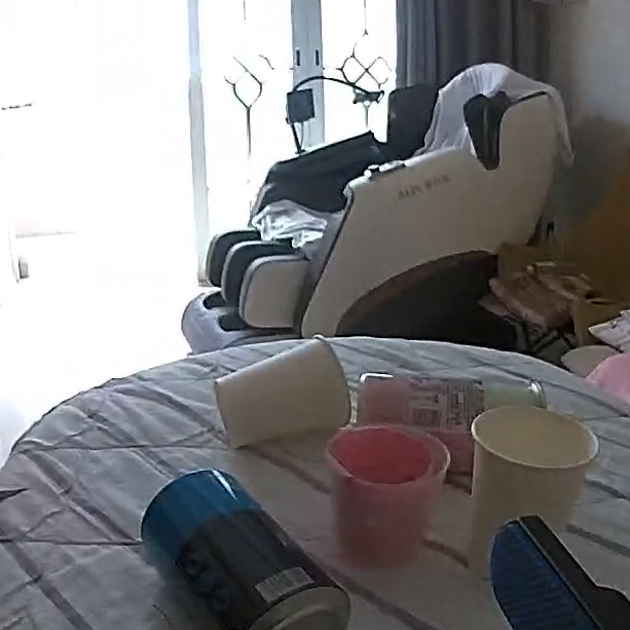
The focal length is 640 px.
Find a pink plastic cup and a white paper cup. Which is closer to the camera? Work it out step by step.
Pink plastic cup: at (384, 493), depth ≈ 31.4 cm
White paper cup: at (284, 391), depth ≈ 45.1 cm
Compare the depths: 31.4 < 45.1
Closer: pink plastic cup
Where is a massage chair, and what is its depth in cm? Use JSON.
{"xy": [405, 219], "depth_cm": 178.7}
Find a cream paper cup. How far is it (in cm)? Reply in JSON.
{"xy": [530, 481], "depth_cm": 28.4}
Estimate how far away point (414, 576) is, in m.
0.333
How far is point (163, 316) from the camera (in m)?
2.634
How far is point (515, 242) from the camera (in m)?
2.029
